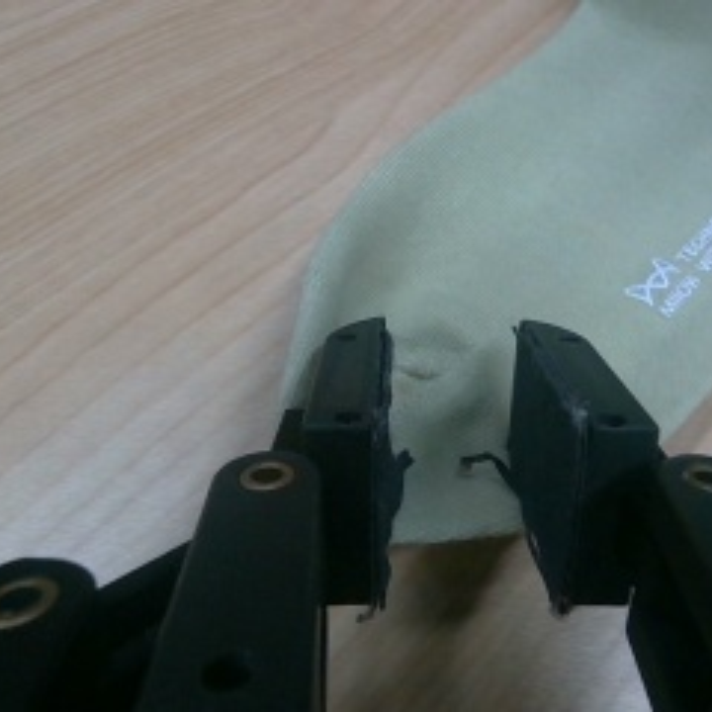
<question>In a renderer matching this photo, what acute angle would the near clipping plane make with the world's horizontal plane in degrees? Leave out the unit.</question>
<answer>27</answer>
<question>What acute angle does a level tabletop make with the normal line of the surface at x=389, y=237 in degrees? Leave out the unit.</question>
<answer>74</answer>
